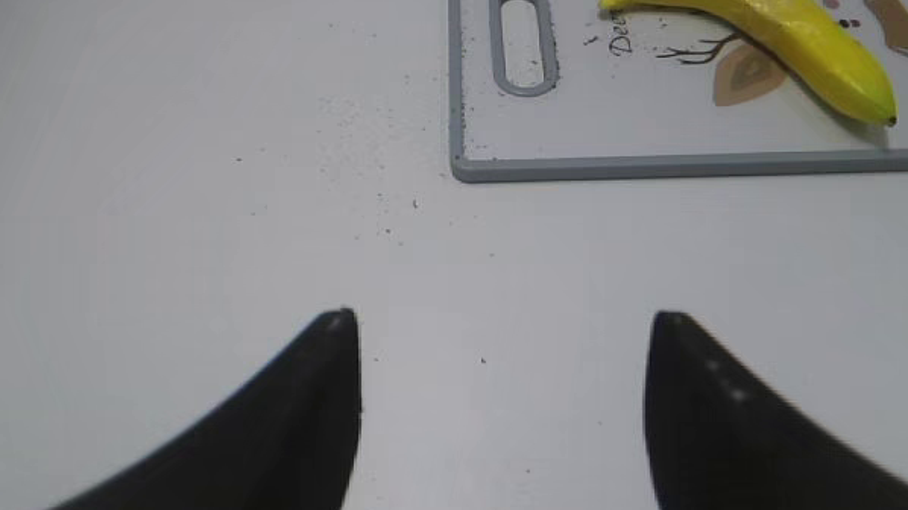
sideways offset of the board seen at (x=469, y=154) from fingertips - 0.016 meters to the left.
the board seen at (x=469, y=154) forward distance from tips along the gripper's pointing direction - 0.297 meters.
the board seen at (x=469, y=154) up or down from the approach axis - Down.
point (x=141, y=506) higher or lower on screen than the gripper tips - Lower.
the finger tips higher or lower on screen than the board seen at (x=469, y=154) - Lower.
